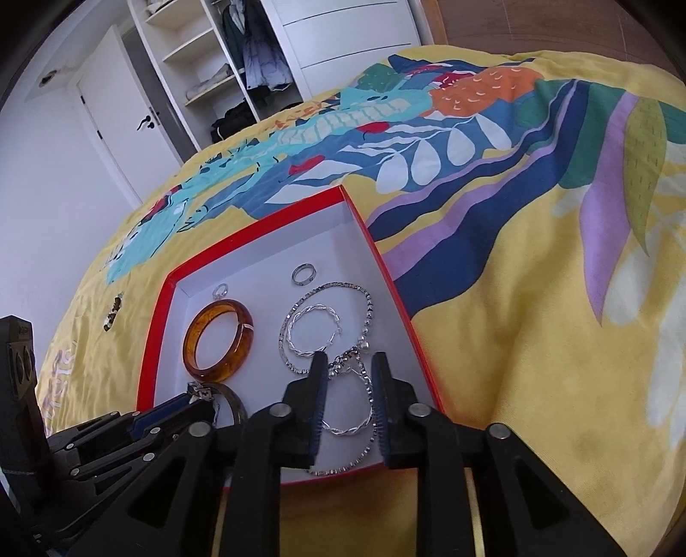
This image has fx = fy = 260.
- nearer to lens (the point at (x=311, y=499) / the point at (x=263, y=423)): point at (x=263, y=423)
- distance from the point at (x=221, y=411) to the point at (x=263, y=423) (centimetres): 12
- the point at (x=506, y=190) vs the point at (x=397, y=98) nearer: point at (x=506, y=190)
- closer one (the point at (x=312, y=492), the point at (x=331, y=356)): point at (x=312, y=492)
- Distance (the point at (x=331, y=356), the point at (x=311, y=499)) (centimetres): 9
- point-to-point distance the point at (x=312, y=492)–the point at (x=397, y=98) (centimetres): 70
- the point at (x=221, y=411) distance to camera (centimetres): 16
